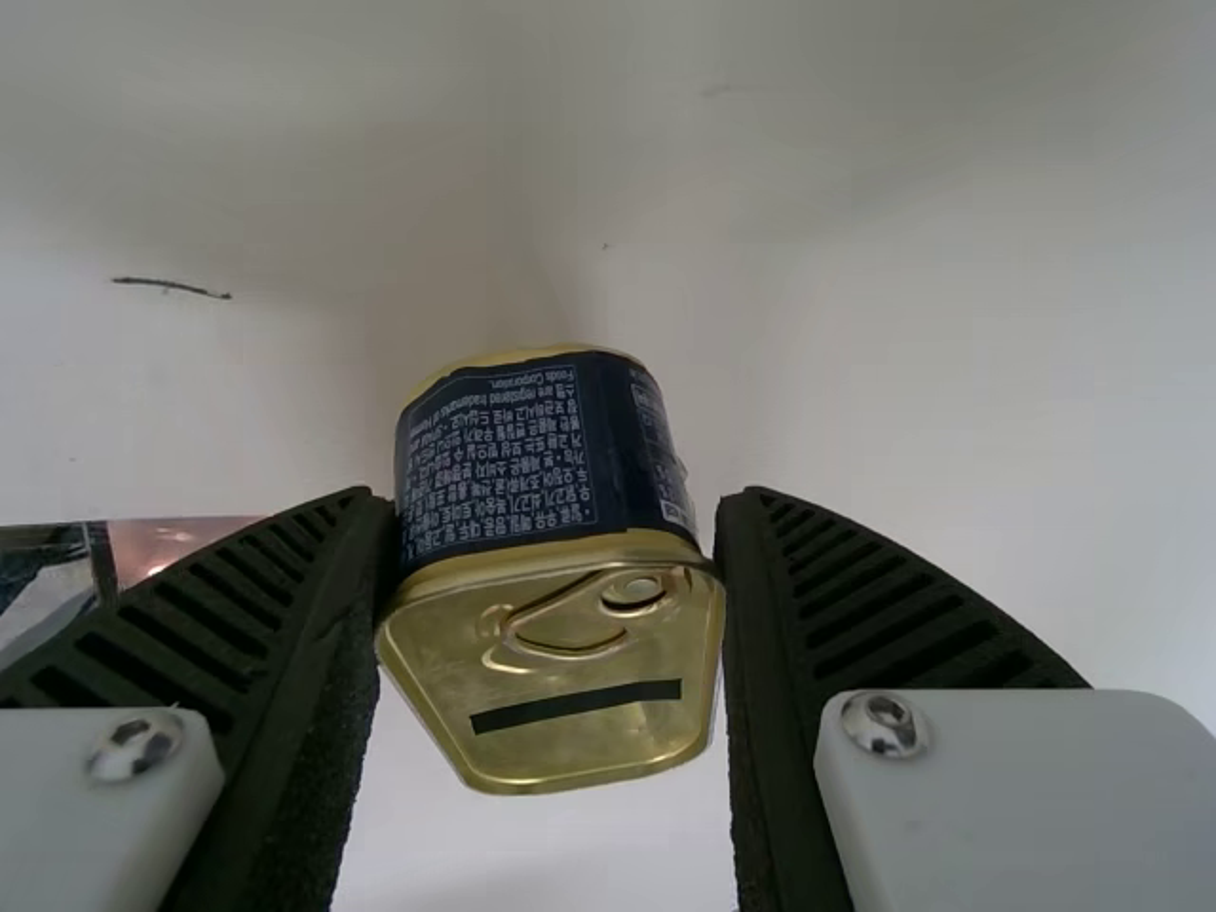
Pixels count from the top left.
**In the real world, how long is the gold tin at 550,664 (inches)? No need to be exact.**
3

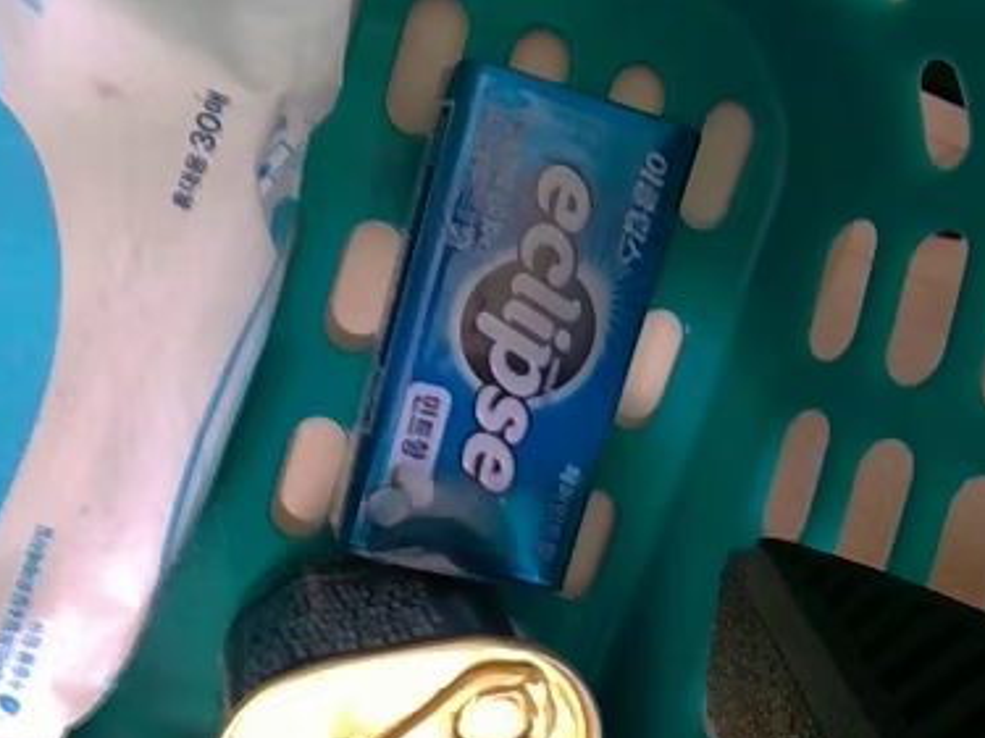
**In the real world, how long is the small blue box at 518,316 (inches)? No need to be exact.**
3

